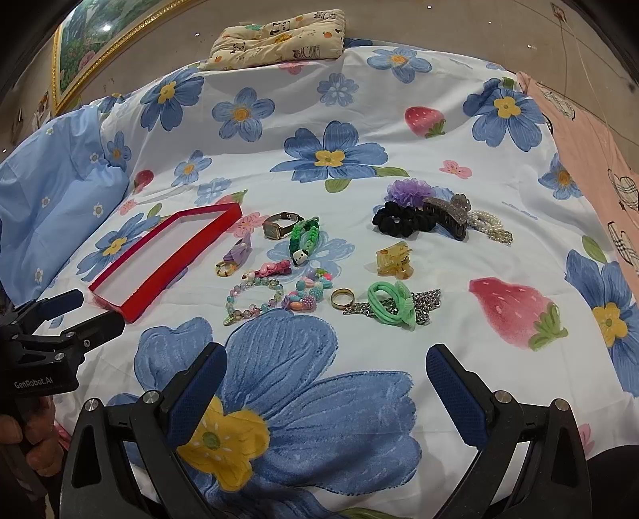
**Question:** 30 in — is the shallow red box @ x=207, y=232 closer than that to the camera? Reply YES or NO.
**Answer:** YES

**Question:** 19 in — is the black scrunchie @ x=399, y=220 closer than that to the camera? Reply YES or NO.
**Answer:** YES

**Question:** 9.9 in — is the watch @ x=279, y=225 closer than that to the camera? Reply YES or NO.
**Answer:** NO

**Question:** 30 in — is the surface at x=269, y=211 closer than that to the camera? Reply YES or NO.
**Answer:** YES

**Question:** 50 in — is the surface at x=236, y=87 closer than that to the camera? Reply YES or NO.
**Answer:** YES

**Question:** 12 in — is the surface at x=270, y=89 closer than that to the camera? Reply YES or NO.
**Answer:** NO

